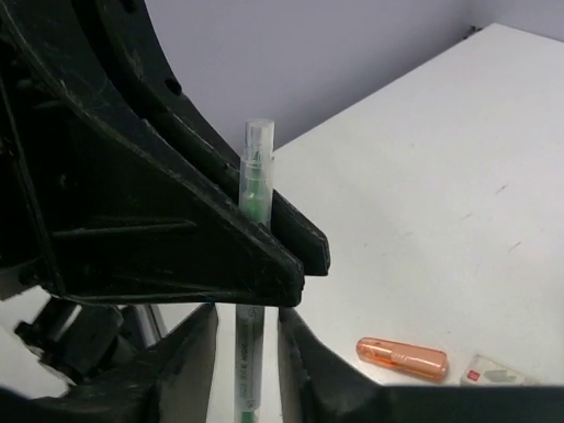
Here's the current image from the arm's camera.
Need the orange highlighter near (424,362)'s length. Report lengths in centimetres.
8 centimetres

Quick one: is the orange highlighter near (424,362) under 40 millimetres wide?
Yep

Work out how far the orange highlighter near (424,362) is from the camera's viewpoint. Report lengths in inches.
15 inches

